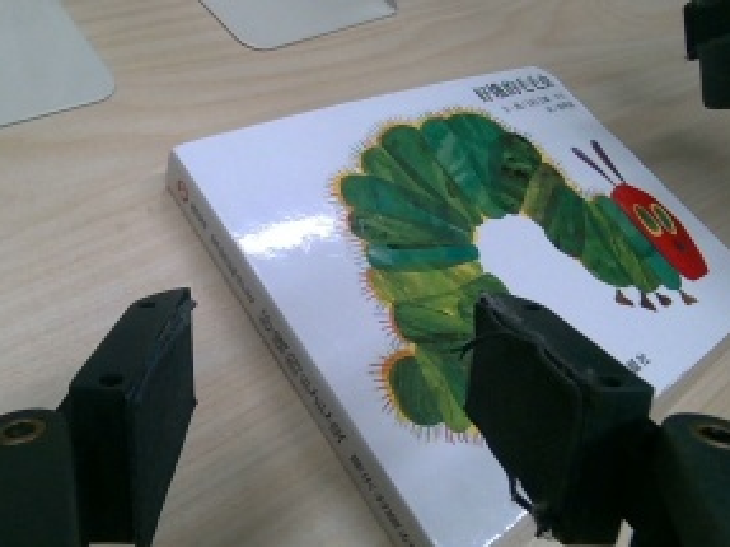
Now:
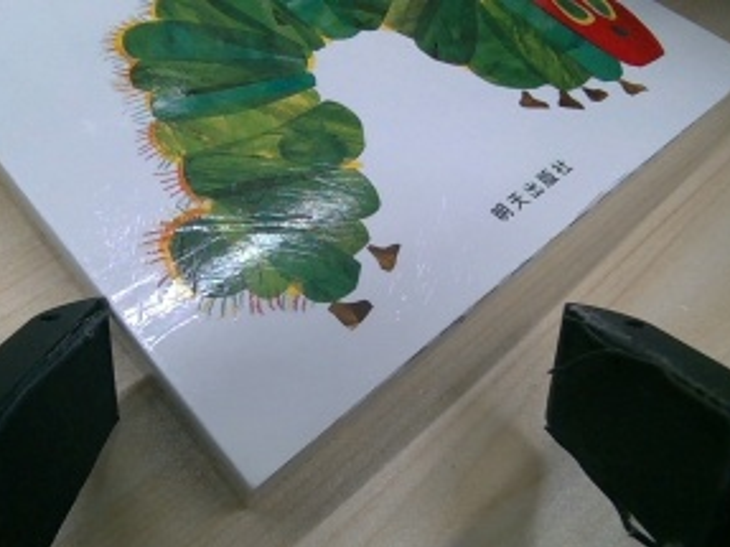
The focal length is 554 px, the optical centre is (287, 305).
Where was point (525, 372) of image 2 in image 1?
hidden
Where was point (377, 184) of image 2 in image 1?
hidden
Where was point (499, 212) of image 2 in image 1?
hidden
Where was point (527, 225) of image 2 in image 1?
hidden
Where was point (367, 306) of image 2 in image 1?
hidden
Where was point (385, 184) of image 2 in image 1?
hidden
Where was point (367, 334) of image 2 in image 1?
hidden
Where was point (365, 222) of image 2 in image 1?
hidden
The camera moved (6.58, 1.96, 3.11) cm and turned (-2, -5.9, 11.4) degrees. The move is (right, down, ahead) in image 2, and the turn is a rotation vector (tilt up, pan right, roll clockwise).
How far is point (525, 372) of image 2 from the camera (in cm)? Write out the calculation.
In image 1: hidden, so can't triangulate
Depth ≈ 11.3 cm
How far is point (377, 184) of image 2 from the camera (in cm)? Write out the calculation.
In image 1: hidden, so can't triangulate
Depth ≈ 10.3 cm
